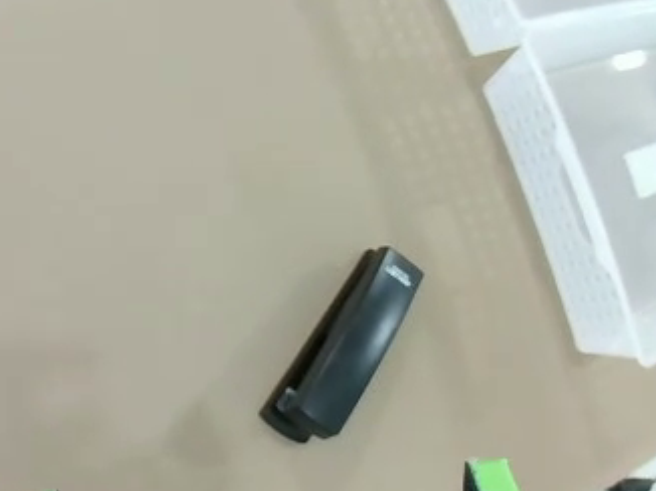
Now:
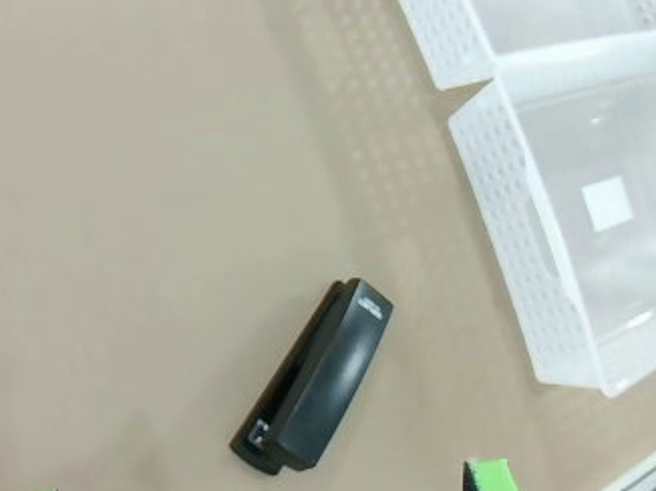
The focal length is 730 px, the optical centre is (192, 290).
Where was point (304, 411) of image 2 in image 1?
[328, 380]
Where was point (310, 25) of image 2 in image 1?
out of view
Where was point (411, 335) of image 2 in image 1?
[447, 302]
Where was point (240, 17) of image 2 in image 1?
out of view
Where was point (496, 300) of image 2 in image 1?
[534, 269]
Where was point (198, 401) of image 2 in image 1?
[229, 369]
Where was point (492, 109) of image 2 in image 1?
[523, 75]
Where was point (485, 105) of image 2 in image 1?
[517, 71]
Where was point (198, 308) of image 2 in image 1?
[229, 278]
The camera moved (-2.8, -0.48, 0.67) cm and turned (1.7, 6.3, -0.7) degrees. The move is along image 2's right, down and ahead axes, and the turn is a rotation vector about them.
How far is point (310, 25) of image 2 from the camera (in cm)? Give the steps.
In image 1: out of view, so can't triangulate
Depth by eye ≈ 46.0 cm
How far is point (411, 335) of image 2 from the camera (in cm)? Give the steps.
In image 1: (447, 302)
Lens distortion: too large to triangulate
Depth by eye ≈ 44.6 cm
